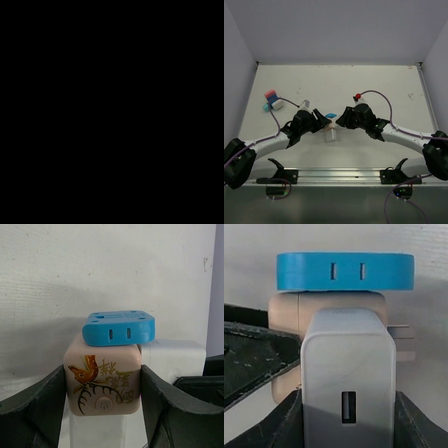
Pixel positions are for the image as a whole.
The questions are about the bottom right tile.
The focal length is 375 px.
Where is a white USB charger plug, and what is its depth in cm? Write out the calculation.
Position in the image: (348, 397)
Edge pixels: (303, 393), (394, 393)
Size in pixels = 394 - 303 = 91 px
True size: about 3.0 cm
Depth = focal length * true size / size in pixels = 375 * 3.0 / 91 = 12.4 cm
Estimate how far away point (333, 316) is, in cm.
14.5
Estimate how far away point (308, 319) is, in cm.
17.1
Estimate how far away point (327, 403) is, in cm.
12.5
